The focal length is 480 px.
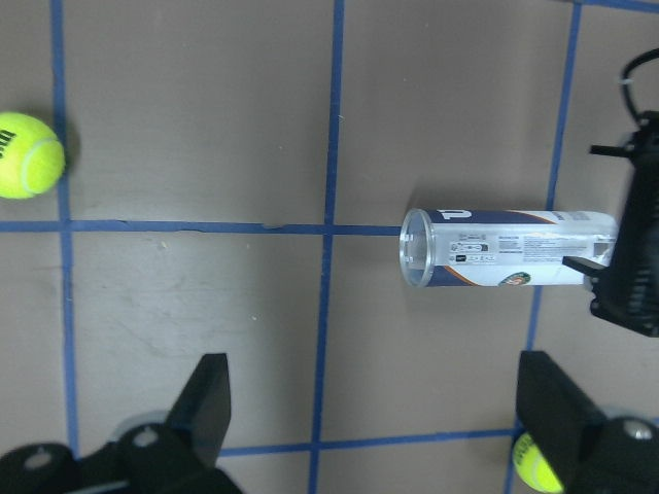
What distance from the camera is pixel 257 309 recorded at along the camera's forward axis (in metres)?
0.479

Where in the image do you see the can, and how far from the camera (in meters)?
(505, 250), 0.436 meters

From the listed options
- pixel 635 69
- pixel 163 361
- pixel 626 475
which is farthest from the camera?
pixel 635 69

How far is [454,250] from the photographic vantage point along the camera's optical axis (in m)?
0.427

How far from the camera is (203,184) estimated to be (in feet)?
1.464

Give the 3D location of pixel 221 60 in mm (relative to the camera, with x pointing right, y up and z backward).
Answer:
(-104, 165, -429)

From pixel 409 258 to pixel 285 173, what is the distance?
148 millimetres

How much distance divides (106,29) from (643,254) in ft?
1.451

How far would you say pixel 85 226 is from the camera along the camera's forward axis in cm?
43.4

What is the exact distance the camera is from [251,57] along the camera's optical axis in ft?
1.421

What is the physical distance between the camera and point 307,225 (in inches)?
18.59

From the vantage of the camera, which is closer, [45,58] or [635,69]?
[45,58]

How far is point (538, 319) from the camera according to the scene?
0.543 metres

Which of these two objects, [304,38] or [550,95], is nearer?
[304,38]

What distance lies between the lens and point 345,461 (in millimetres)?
530

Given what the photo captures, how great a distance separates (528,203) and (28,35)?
49.2 centimetres

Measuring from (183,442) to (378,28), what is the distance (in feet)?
1.403

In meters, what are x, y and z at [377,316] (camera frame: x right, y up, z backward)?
(0.041, -0.075, -0.505)
